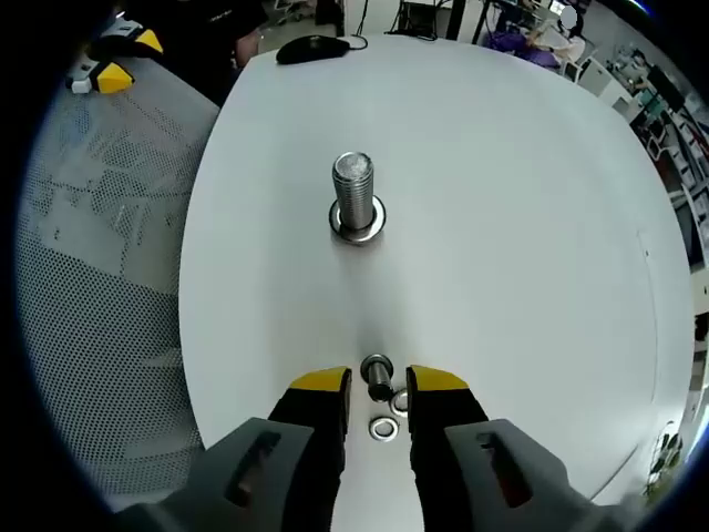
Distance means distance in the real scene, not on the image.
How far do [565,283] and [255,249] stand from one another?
263 mm

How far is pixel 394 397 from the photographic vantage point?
0.440 ft

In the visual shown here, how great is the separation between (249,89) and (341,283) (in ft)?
1.025

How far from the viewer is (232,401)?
13.2cm

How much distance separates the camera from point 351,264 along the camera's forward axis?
6.28 inches

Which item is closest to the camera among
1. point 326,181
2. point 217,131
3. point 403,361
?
point 403,361

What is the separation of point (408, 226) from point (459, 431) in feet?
0.448

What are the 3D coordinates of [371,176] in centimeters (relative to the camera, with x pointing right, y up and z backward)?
(0.2, 4.2, -10.6)

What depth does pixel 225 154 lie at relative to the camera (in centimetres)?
19.3

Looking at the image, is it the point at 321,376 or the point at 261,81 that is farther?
the point at 261,81

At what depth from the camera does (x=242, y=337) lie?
0.146 metres

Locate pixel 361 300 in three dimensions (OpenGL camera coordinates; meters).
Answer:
(-0.004, -0.023, -0.153)

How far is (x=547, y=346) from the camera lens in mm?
140

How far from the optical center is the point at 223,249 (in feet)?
0.537

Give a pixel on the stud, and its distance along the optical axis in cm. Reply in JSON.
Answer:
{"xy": [355, 201], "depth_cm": 11.7}

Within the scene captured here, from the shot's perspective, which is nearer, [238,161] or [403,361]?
[403,361]

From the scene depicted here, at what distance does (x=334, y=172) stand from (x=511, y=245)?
147 millimetres

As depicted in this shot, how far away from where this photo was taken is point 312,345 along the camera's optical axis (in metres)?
0.145
